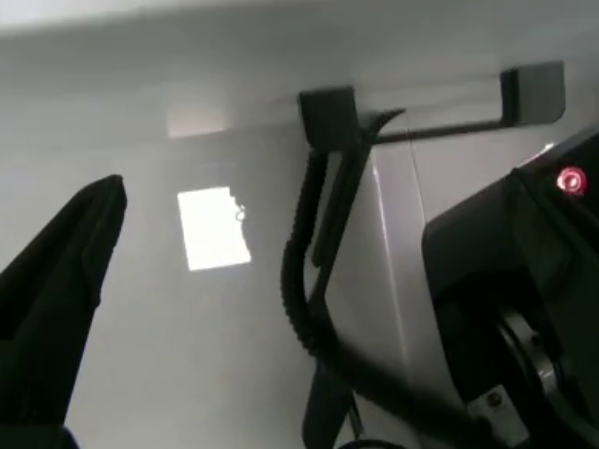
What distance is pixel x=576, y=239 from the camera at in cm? 10.3 cm, roughly.
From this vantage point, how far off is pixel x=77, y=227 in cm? Its depth is about 10.7 cm.
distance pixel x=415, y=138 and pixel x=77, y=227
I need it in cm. I get 34.4 cm.
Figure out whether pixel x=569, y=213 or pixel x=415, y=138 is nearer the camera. It's pixel x=569, y=213.
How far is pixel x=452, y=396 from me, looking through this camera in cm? Looks like 46.1 cm.
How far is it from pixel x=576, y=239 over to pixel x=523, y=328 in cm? The distance is about 37.6 cm.
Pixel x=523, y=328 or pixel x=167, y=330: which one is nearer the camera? It looks like pixel x=523, y=328 is nearer.
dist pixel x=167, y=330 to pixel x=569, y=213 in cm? Somewhere around 51.4 cm.
